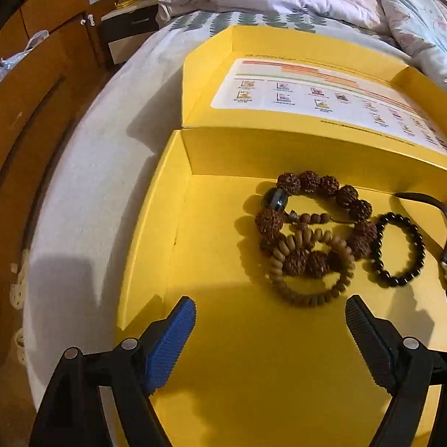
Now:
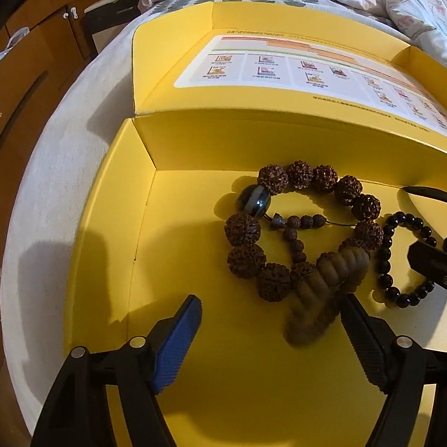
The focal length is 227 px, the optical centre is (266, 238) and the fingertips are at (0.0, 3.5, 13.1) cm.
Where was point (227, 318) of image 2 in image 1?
[251, 293]
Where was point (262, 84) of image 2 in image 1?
[281, 109]
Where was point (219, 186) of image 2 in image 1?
[245, 189]
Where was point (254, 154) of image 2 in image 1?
[273, 164]
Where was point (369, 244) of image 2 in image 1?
[366, 238]
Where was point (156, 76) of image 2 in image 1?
[195, 95]
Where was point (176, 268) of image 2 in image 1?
[211, 252]
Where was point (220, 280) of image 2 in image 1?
[248, 260]
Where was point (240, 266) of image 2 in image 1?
[265, 248]
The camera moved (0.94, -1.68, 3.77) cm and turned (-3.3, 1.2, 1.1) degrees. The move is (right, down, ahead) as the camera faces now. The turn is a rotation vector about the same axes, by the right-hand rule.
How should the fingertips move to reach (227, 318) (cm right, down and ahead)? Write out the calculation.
In image 1: (251, 293)
Lens distortion: too large to triangulate
Depth by eye: about 12.0 cm
Right of the camera: about -2.2 cm
Down from the camera: about 4.5 cm
From the fingertips = (right, down, depth) - fingertips = (-2.2, 4.5, 12.0) - (0.0, 3.5, 13.1) = (-2.2, 1.0, -1.1) cm
Is that point where the fingertips would close? maybe
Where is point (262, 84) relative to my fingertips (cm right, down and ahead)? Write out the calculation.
In image 1: (281, 109)
Lens distortion: too large to triangulate
Depth by eye: about 12.3 cm
Right of the camera: about -0.3 cm
Down from the camera: about -10.1 cm
From the fingertips = (right, down, depth) - fingertips = (-0.3, -10.1, 12.3) - (0.0, 3.5, 13.1) = (-0.3, -13.6, -0.8) cm
Is that point where the fingertips would close? no
